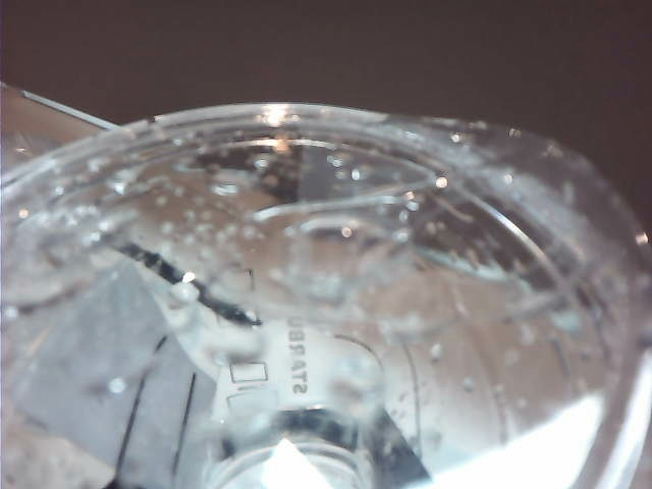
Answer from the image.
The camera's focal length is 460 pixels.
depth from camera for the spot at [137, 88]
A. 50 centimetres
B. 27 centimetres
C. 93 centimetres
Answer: A. 50 centimetres
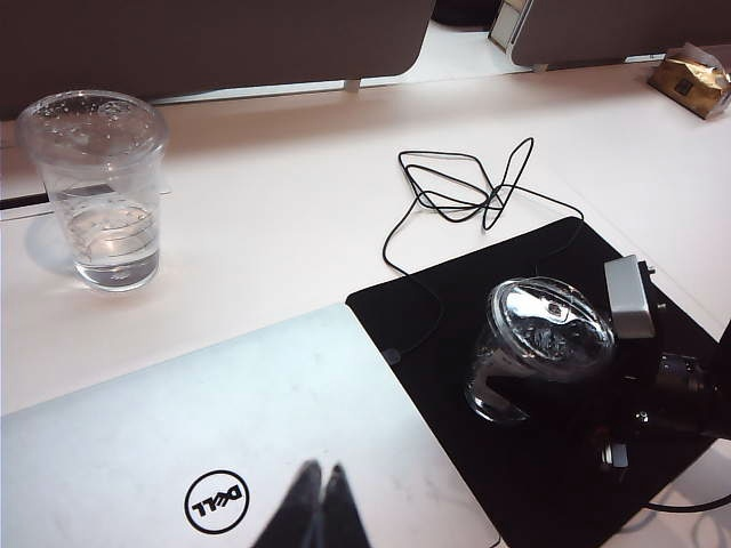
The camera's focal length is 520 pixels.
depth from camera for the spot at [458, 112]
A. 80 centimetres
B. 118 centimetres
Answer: A. 80 centimetres
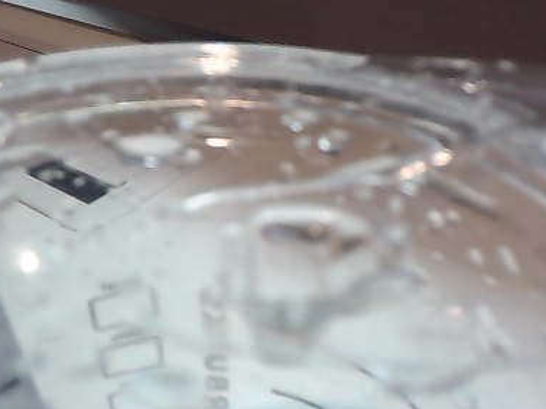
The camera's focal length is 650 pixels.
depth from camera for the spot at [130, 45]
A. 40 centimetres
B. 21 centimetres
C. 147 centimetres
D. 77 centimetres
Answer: A. 40 centimetres
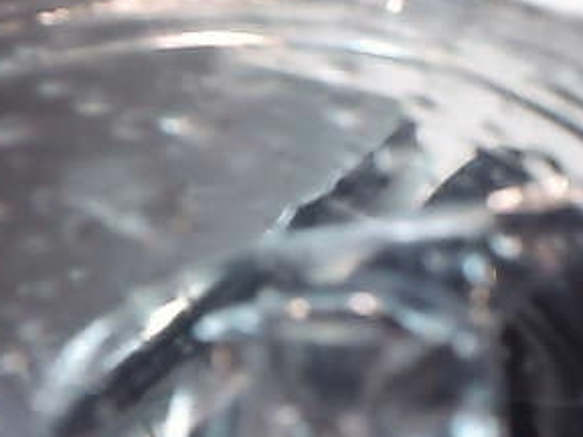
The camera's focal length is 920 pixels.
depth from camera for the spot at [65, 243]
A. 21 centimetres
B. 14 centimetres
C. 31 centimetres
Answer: A. 21 centimetres
